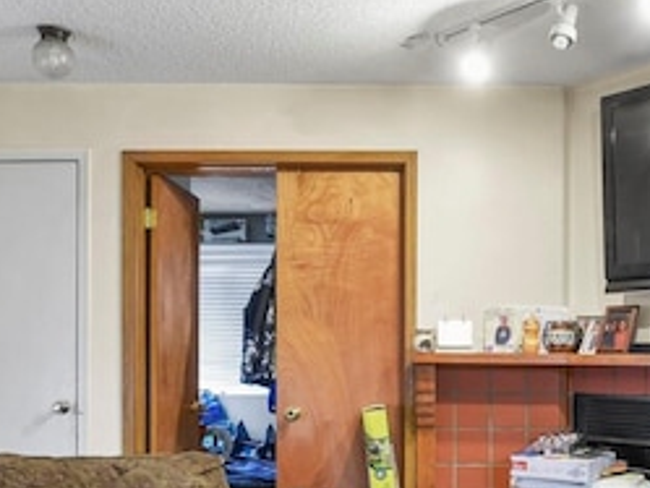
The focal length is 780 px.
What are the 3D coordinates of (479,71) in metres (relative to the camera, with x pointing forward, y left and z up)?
(3.03, -0.60, 0.64)

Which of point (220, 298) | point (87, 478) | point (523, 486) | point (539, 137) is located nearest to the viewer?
point (87, 478)

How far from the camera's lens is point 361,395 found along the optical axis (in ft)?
11.7

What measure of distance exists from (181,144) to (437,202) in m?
1.18

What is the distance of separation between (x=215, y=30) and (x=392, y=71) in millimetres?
764

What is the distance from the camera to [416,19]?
9.80 feet

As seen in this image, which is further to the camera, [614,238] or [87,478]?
[614,238]

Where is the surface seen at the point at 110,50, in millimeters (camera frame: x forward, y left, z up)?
(3475, 816, 744)

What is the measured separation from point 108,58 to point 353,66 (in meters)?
1.00

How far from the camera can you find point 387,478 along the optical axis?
3.33 meters

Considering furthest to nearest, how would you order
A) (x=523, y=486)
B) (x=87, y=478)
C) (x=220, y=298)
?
(x=220, y=298) > (x=523, y=486) > (x=87, y=478)

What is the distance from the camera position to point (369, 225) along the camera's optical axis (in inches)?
144

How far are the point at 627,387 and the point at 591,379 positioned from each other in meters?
0.18

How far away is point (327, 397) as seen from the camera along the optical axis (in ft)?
11.8

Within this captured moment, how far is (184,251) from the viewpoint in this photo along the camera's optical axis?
421 centimetres

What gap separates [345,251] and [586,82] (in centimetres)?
132

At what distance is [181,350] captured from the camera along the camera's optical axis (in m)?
4.07

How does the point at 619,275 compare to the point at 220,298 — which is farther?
the point at 220,298

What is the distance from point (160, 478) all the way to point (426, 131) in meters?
2.01

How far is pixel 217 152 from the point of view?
12.3ft

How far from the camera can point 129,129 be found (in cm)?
384

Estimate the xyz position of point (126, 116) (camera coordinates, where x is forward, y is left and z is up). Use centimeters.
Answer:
(385, 85, 55)

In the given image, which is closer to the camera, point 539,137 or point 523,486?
point 523,486
